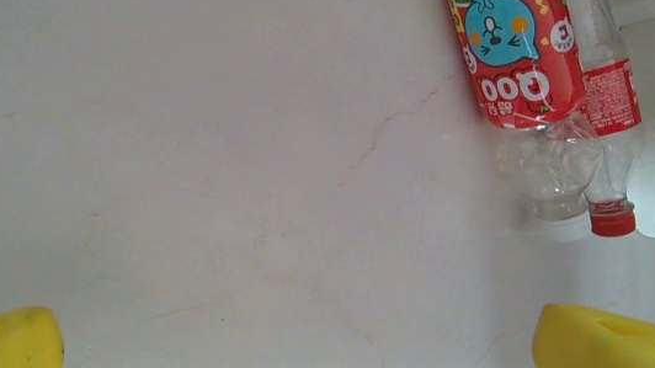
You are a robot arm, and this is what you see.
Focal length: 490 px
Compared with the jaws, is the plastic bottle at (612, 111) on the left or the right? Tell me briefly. Going by the photo, right.
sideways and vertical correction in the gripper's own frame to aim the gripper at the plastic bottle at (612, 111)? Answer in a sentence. It's 212 mm right and 42 mm down in the gripper's frame.
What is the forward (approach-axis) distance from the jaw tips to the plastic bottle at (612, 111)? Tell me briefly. 231 mm in the pointing direction.
